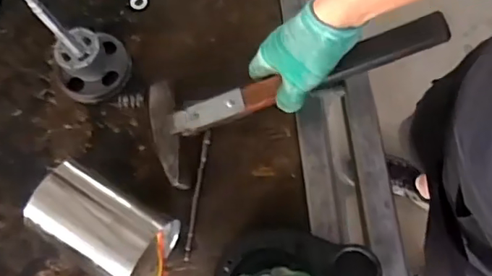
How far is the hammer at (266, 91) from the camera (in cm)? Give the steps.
Edges: (161, 166), (437, 11)
Actual span across the view ≈ 34.2 cm
Apparent span = √((437 - 161)² + (166 - 11)²) = 317 px
Focal length ≈ 520 px
Distance = focal length · actual span / apparent span = 520 · 34.2 / 317 = 56.1 cm
